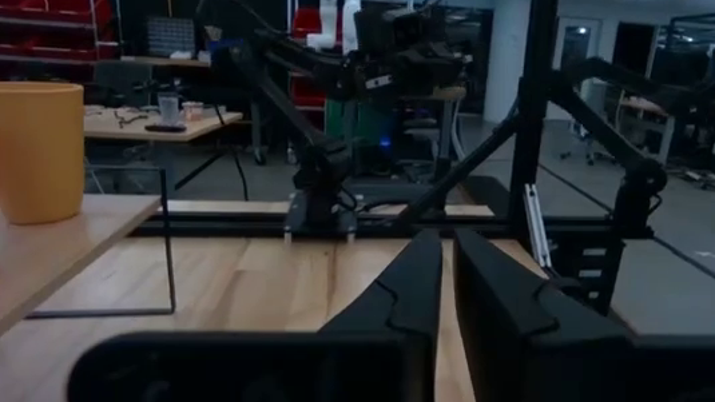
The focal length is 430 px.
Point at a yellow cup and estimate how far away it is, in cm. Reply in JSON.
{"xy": [32, 110], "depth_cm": 36.7}
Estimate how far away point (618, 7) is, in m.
4.693
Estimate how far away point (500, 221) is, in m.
0.833
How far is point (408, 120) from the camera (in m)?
2.893
